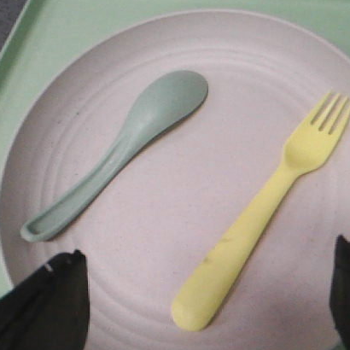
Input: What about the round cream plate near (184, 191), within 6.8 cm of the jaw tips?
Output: No
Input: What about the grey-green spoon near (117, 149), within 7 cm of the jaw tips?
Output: No
